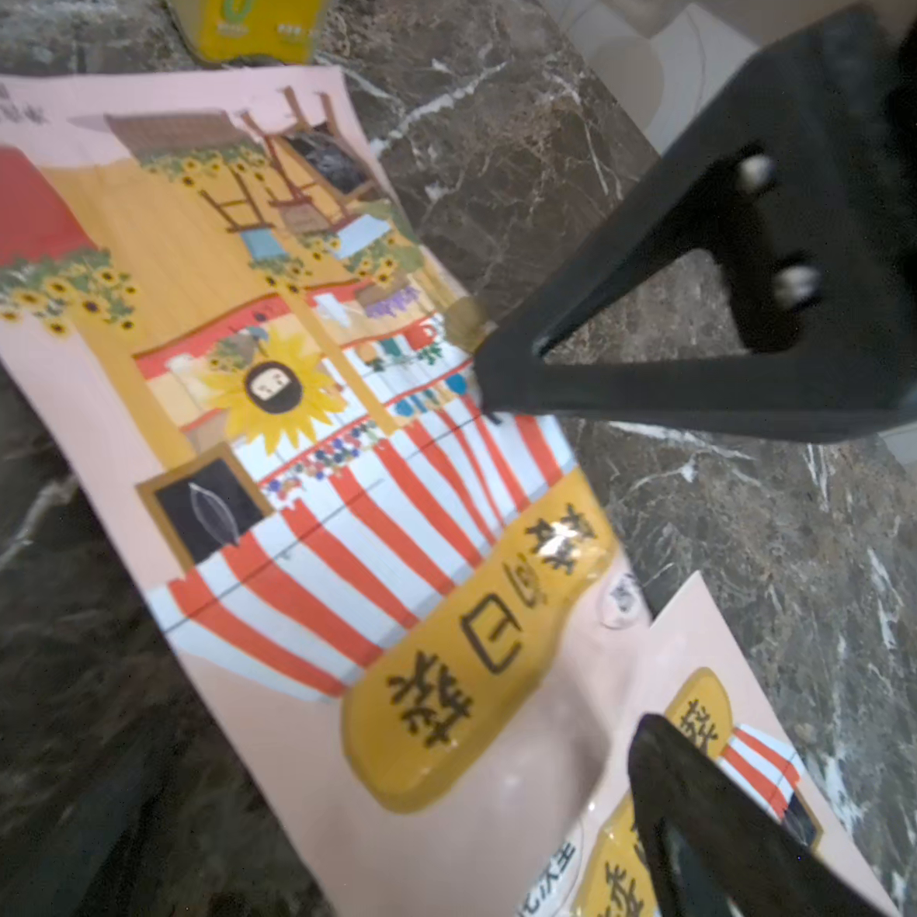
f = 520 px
Needed: the hand-frame displacement taking the fingertips to the yellow bottle at pixel (238,22). Measure in cm. Positive means right and down and forward. [-4.7, -12.4, +12.9]
